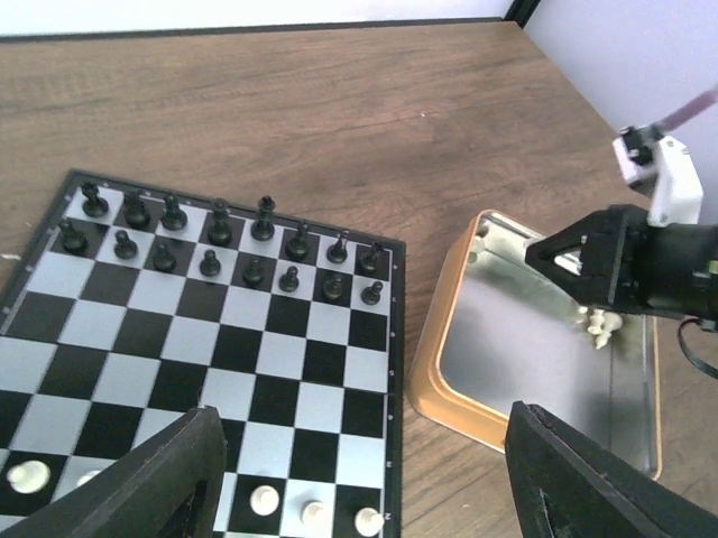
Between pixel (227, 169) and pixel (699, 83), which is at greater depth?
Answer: Pixel (699, 83) is further away.
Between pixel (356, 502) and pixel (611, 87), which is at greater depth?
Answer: Pixel (611, 87) is further away.
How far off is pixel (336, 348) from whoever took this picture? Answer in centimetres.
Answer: 33.1 cm from the camera.
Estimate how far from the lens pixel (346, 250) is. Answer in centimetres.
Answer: About 36.6 cm.
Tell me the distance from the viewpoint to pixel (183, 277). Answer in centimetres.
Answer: That's 32.4 cm.
